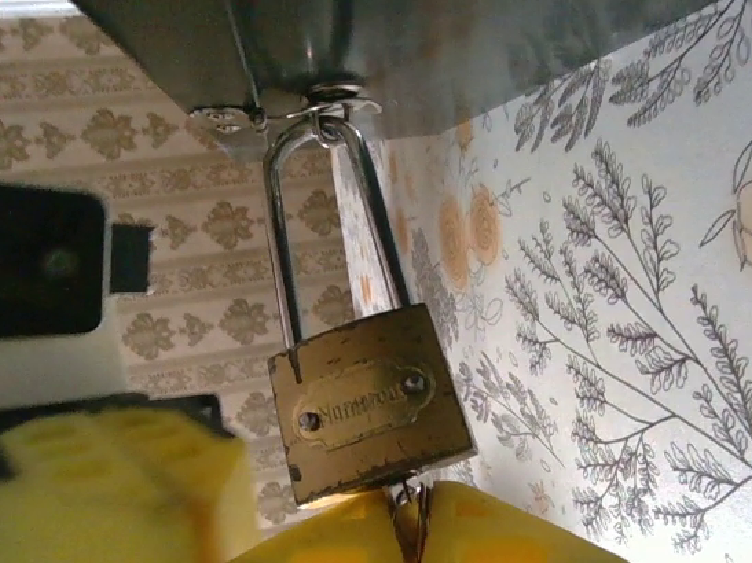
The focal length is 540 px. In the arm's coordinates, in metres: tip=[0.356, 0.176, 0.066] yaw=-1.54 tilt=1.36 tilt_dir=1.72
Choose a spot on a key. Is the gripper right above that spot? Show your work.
Key: at (410, 510)
Where the gripper would land: (414, 514)
Gap right in the image ≈ 0.008 m
Gap up in the image ≈ 0.012 m
Image right, in the arm's axes = (cos(yaw), sin(yaw)) = (cos(-1.54), sin(-1.54)) = (0.031, -1.000)
Image up, in the arm's axes = (-sin(yaw), cos(yaw)) = (1.000, 0.031)
Move = gap right × image right + gap up × image up = 0.008 × (0.031, -1.000) + 0.012 × (1.000, 0.031) = (0.012, -0.008) m
Goal = tip + move = (0.356, 0.176) + (0.012, -0.008) = (0.368, 0.168) m
Length of the move = √(0.012² + (-0.008)²) = 0.014 m
Lined up (within 0.02 m)? 0.014 < 0.02, so yes
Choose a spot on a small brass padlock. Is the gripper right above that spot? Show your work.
Small brass padlock: at (370, 414)
Where the gripper would land: (414, 514)
Gap right in the image ≈ -0.006 m
Gap up in the image ≈ 0.019 m
Image right, in the arm's axes = (cos(yaw), sin(yaw)) = (cos(-1.54), sin(-1.54)) = (0.031, -1.000)
Image up, in the arm's axes = (-sin(yaw), cos(yaw)) = (1.000, 0.031)
Move = gap right × image right + gap up × image up = -0.006 × (0.031, -1.000) + 0.019 × (1.000, 0.031) = (0.019, 0.007) m
Goal = tip + move = (0.356, 0.176) + (0.019, 0.007) = (0.375, 0.183) m
Length of the move = √(0.019² + 0.007²) = 0.02025 m
Lined up (within 0.02 m)? 0.02025 ≥ 0.02, so no
